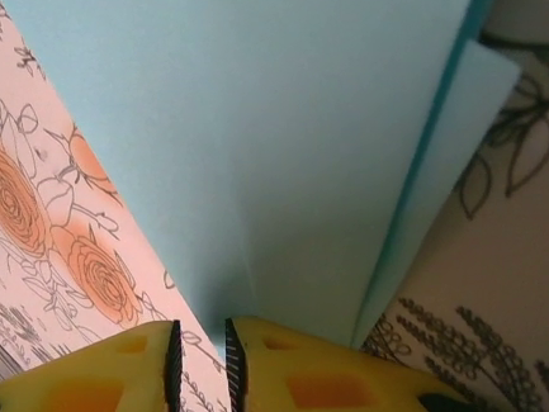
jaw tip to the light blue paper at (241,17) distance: 2.4 inches
